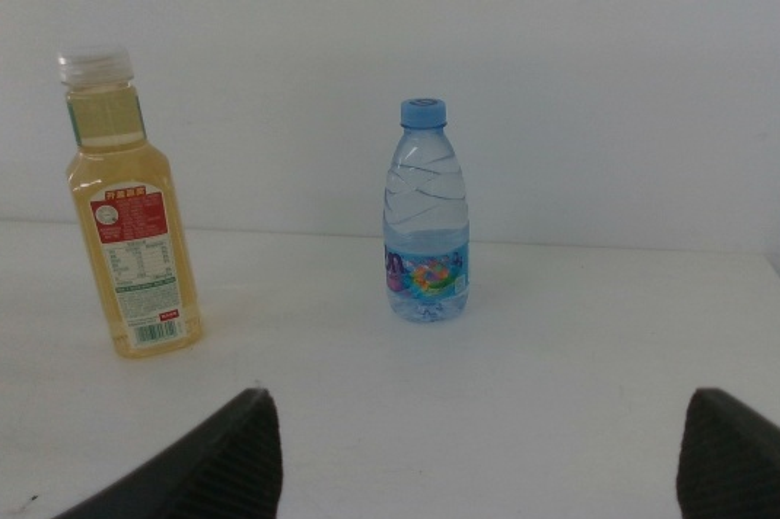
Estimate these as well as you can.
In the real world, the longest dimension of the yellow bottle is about 20.1 cm.
